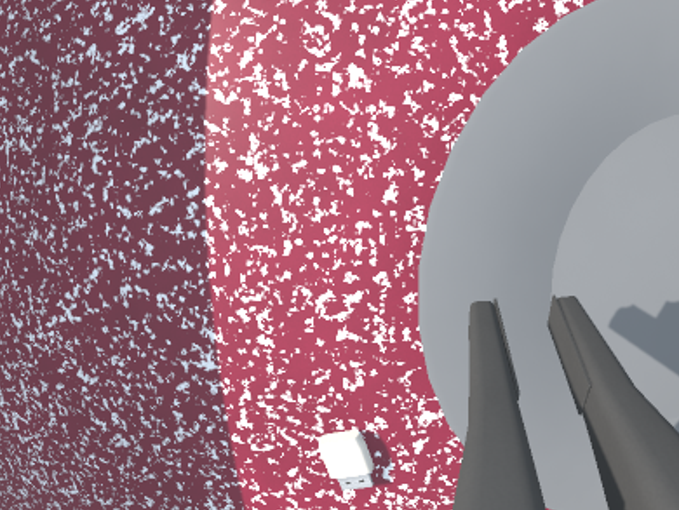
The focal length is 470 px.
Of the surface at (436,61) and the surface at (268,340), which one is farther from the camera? The surface at (268,340).
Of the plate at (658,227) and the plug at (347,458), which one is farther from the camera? The plug.
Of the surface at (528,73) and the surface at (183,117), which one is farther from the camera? The surface at (183,117).
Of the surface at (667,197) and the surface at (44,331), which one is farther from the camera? The surface at (44,331).
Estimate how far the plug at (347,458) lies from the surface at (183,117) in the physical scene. ~154 mm.
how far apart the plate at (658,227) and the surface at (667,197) ~12 mm.
